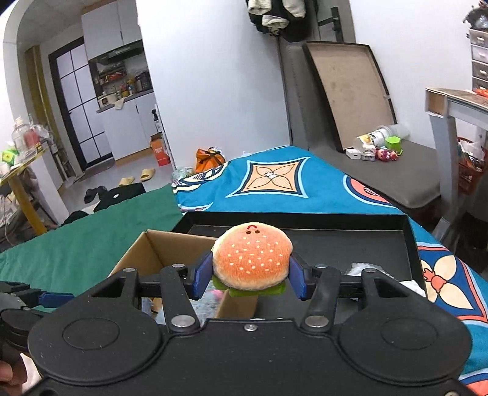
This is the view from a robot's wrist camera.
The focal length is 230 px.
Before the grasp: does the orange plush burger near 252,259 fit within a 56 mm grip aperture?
Yes

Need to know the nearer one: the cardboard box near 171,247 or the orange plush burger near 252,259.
The orange plush burger

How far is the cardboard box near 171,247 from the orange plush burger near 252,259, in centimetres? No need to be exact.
20 cm

